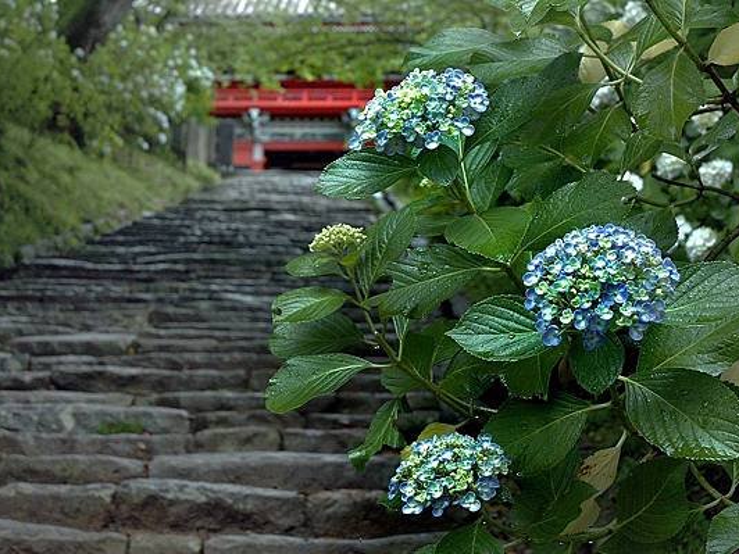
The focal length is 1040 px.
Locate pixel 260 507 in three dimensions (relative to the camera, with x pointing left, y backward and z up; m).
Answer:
(0.41, -3.92, -0.87)

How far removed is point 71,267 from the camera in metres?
8.51

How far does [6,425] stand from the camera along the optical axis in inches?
189

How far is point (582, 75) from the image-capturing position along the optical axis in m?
2.20

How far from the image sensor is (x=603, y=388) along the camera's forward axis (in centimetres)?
141

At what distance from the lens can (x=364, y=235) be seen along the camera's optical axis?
76.1 inches

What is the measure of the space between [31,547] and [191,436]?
3.71 feet

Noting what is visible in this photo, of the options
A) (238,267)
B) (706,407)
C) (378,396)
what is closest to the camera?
(706,407)

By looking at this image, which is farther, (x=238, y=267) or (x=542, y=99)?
(x=238, y=267)

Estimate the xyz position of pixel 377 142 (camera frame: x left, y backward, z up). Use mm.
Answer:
(-12, -1585, 205)

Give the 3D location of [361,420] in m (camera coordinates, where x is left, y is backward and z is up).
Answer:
(0.04, -4.87, -0.67)

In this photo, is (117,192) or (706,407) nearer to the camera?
(706,407)

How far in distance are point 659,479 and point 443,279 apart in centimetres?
50

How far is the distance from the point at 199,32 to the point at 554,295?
1294 centimetres

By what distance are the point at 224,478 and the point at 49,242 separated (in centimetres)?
559

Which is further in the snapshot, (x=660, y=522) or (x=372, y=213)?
(x=372, y=213)

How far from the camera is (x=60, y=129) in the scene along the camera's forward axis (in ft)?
38.1

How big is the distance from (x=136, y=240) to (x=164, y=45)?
3168mm

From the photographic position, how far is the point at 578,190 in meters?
1.52

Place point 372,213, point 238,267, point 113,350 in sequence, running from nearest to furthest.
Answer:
1. point 113,350
2. point 238,267
3. point 372,213

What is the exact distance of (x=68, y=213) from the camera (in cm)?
999

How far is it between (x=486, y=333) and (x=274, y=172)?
55.5ft

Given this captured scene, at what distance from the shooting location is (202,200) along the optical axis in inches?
522
